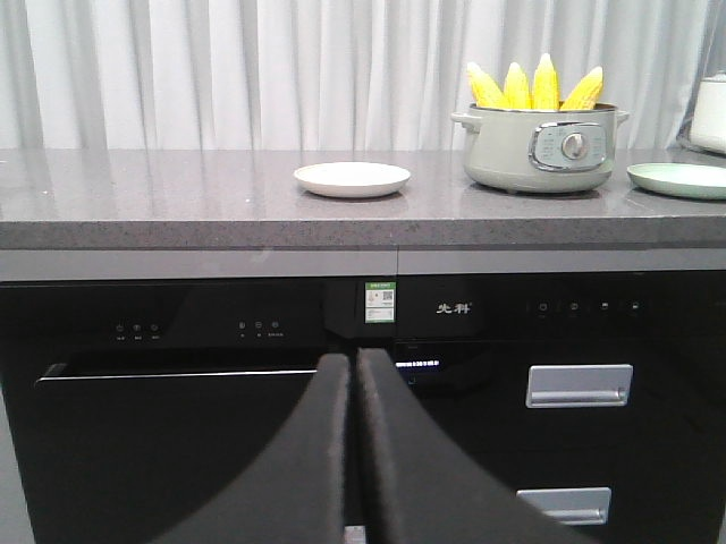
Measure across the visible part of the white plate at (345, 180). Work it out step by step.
True span ≈ 17.6 cm
Edges: (297, 180), (407, 180)
Span in the image = 407 - 297 = 110 px
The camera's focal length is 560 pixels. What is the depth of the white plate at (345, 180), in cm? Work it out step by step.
Distance from the camera = focal length · true span / span in the image = 560 · 17.6 / 110 = 89.6 cm
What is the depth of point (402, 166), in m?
1.178
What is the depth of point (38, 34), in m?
1.285
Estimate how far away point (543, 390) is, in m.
0.893
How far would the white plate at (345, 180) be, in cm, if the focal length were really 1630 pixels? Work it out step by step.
Distance from the camera = focal length · true span / span in the image = 1630 · 17.6 / 110 = 260.8 cm
